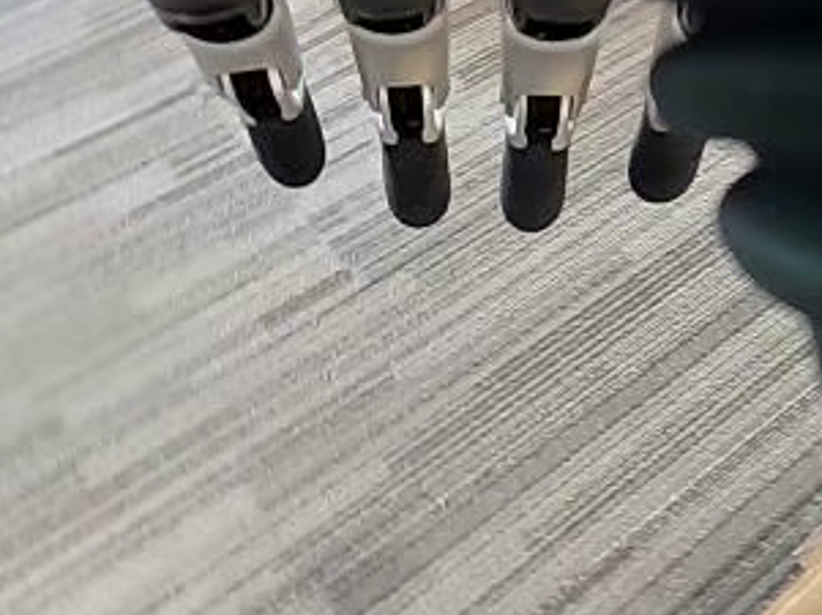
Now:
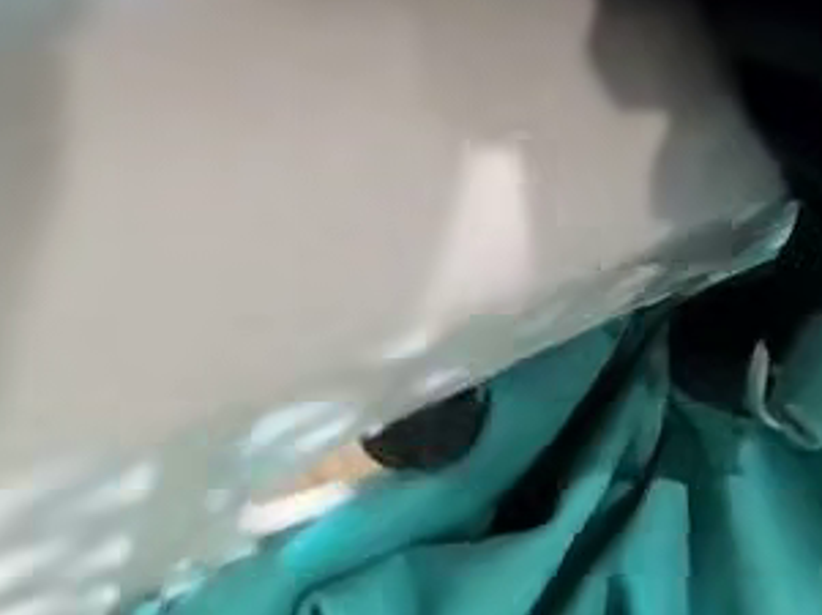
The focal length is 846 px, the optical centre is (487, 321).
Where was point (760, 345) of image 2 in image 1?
out of view
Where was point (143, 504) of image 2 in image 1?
out of view
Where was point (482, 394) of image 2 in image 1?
out of view
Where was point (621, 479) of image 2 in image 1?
out of view
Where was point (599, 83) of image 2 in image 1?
out of view
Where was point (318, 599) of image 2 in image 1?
out of view
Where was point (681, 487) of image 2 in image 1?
out of view
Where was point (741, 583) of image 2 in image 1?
out of view
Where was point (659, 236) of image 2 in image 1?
out of view
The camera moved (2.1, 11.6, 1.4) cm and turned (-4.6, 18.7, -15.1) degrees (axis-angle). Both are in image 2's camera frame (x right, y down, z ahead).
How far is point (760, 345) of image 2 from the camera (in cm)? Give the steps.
Same point in image 1: out of view, so can't triangulate
Depth ≈ 9.9 cm
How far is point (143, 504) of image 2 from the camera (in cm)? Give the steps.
Same point in image 1: out of view, so can't triangulate
Depth ≈ 6.3 cm
